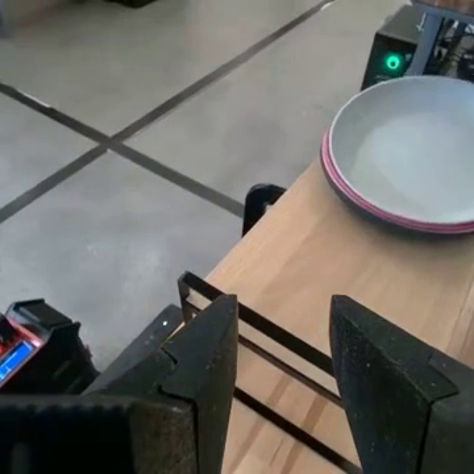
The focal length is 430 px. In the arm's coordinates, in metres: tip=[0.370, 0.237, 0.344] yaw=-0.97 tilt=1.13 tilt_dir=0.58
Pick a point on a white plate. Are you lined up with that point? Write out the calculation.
White plate: at (436, 149)
Spot straight below the gripper: below the image
Error right in the image ≈ 0.194 m
Error up in the image ≈ 0.324 m
Image right, in the arm's axes = (cos(yaw), sin(yaw)) = (cos(-0.97), sin(-0.97)) = (0.565, -0.825)
Image up, in the arm's axes = (-sin(yaw), cos(yaw)) = (0.825, 0.565)
Move = error right * image right + error up * image up = 0.194 * (0.565, -0.825) + 0.324 * (0.825, 0.565) = (0.377, 0.023) m
Target = tip + move = (0.370, 0.237) + (0.377, 0.023) = (0.747, 0.260) m
Distance to move = sqrt(0.377^2 + 0.023^2) = 0.378 m
Lined up (within 0.02 m)? 0.378 >= 0.02, so no
